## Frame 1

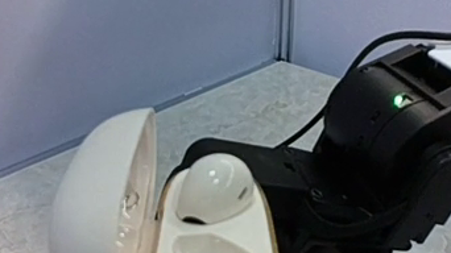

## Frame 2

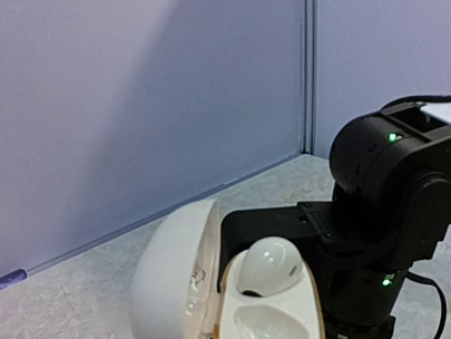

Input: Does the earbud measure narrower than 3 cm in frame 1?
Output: Yes
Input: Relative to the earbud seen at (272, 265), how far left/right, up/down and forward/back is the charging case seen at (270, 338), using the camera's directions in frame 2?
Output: Left by 0.1 cm; down by 1.3 cm; back by 1.3 cm
